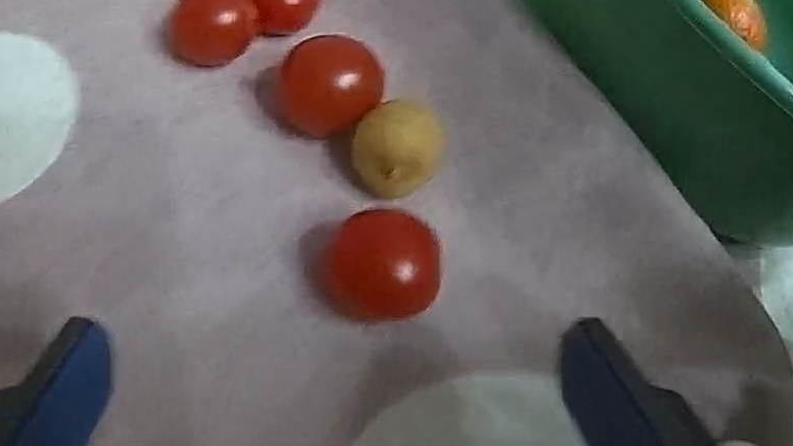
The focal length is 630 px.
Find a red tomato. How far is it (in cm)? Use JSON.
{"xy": [385, 252], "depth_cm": 15.0}
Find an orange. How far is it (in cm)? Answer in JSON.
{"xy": [729, 1], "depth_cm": 22.4}
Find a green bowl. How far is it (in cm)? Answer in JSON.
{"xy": [786, 145], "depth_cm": 14.2}
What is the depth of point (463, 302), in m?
0.162
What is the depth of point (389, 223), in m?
0.154
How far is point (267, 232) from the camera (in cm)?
17.2
